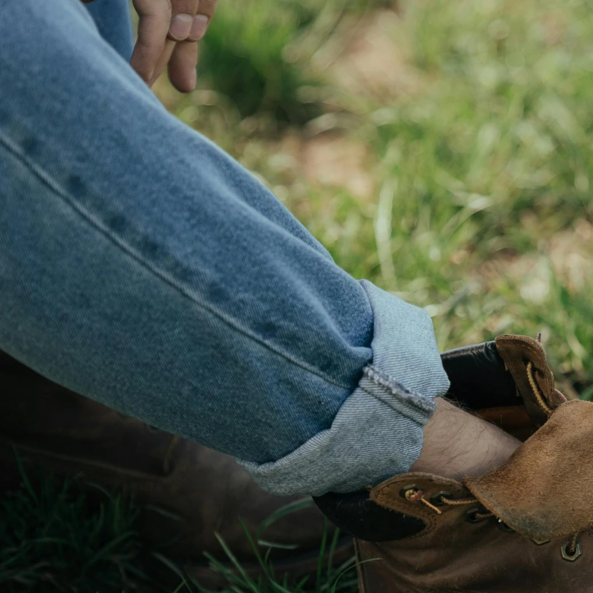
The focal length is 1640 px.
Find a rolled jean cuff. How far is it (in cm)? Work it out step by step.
Position in the image: (371, 410)
Edges: (311, 496), (431, 323)
Size in pixels = √((431 - 311)² + (496 - 323)²) = 211 px
True size ≈ 10.9 cm
Depth = focal length · true size / size in pixels = 1640 · 10.9 / 211 = 84.7 cm
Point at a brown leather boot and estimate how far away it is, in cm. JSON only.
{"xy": [590, 579], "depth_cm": 90.9}
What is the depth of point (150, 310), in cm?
78.6
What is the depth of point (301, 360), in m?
0.81
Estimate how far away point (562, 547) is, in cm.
91.0
